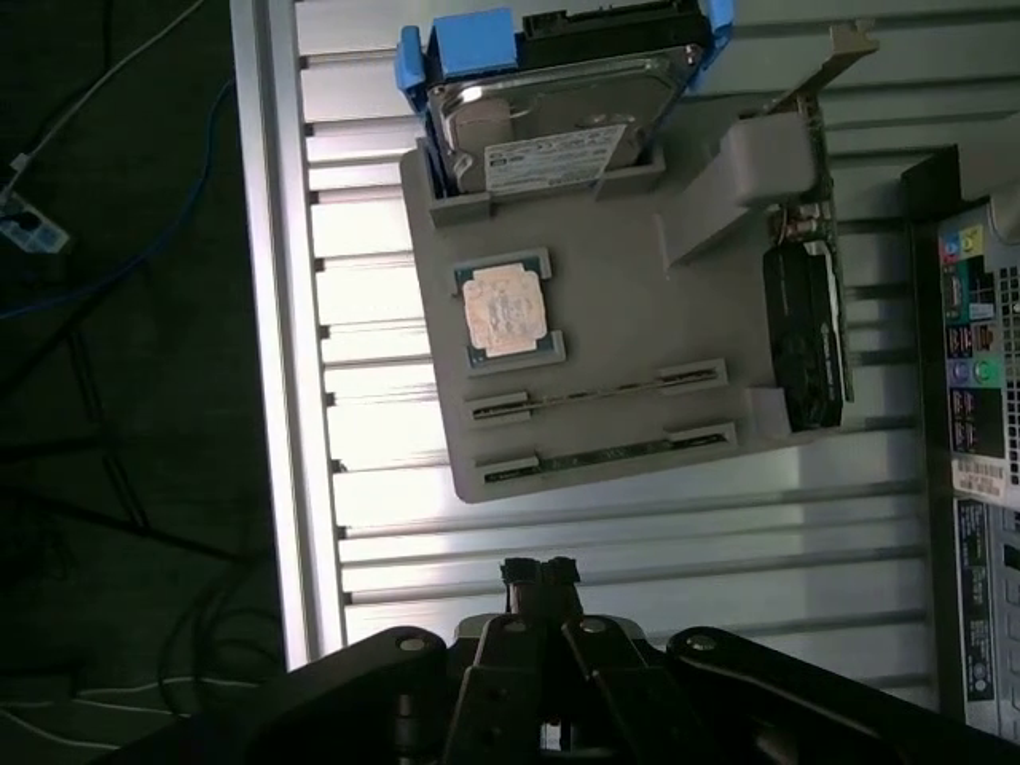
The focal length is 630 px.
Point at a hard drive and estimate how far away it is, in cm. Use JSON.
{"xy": [553, 104], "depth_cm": 23.6}
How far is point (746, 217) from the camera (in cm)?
26.1
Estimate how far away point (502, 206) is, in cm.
36.1
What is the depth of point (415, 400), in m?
0.372
